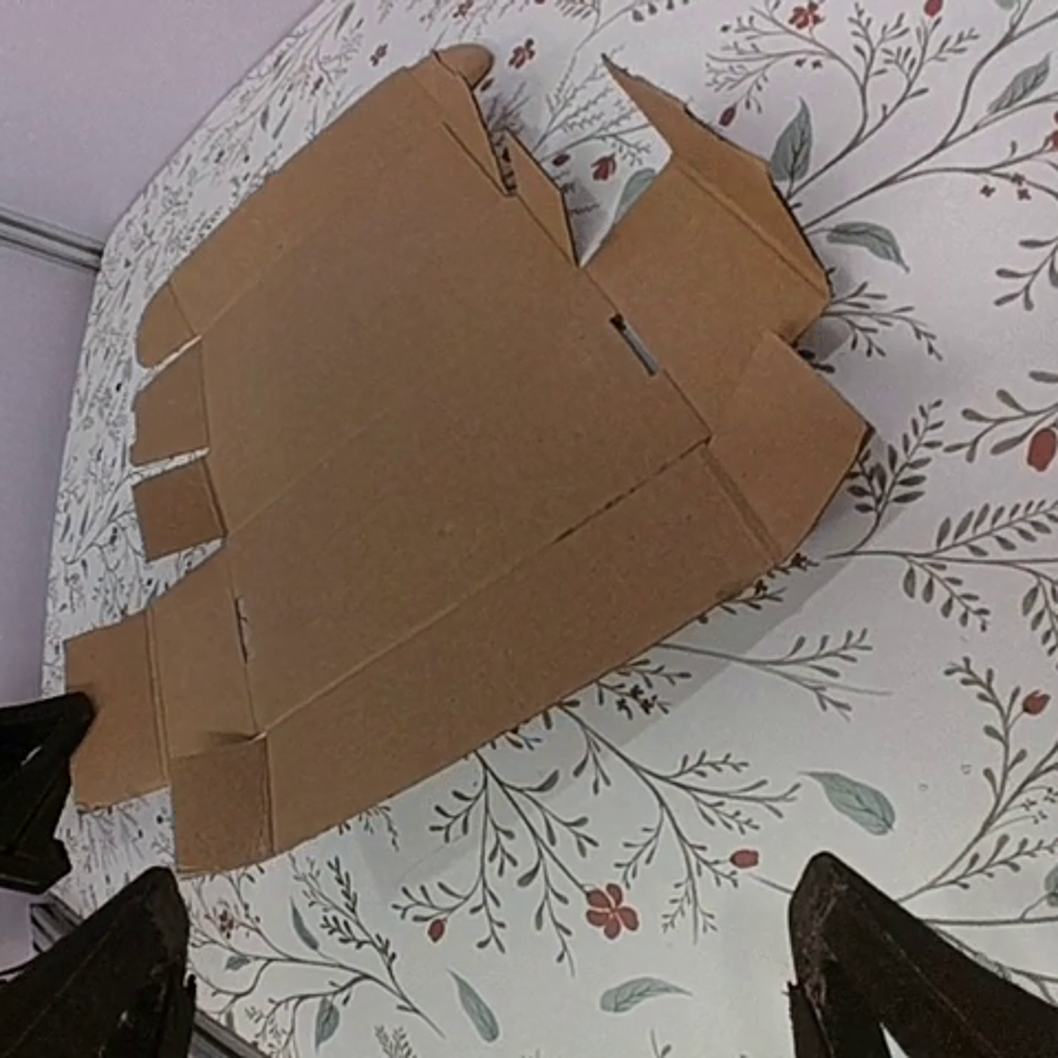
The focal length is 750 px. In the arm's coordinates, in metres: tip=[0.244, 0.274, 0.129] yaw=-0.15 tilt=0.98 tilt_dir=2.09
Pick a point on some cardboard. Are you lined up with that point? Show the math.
Cardboard: pixel (488, 461)
Spot straight below the gripper: (793, 808)
Gap right in the picture ≈ -0.084 m
Gap up in the picture ≈ 0.112 m
Picture right, in the arm's axes = (cos(yaw), sin(yaw)) = (cos(-0.15), sin(-0.15)) = (0.989, -0.149)
Picture up, in the arm's axes = (-sin(yaw), cos(yaw)) = (0.149, 0.989)
Move = gap right * picture right + gap up * picture up = -0.084 * (0.989, -0.149) + 0.112 * (0.149, 0.989) = (-0.066, 0.123) m
Goal = tip + move = (0.244, 0.274) + (-0.066, 0.123) = (0.178, 0.397) m
Distance to move = sqrt((-0.066)^2 + 0.123^2) = 0.140 m
Lined up (within 0.02 m)? 0.140 >= 0.02, so no
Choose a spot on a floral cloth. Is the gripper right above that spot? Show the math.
Floral cloth: pixel (933, 704)
Spot straight below the gripper: (793, 808)
Gap right in the picture ≈ 0.039 m
Gap up in the picture ≈ 0.024 m
Picture right, in the arm's axes = (cos(yaw), sin(yaw)) = (cos(-0.15), sin(-0.15)) = (0.989, -0.149)
Picture up, in the arm's axes = (-sin(yaw), cos(yaw)) = (0.149, 0.989)
Move = gap right * picture right + gap up * picture up = 0.039 * (0.989, -0.149) + 0.024 * (0.149, 0.989) = (0.042, 0.018) m
Goal = tip + move = (0.244, 0.274) + (0.042, 0.018) = (0.286, 0.292) m
Distance to move = sqrt(0.042^2 + 0.018^2) = 0.046 m
Lined up (within 0.02 m)? 0.046 >= 0.02, so no
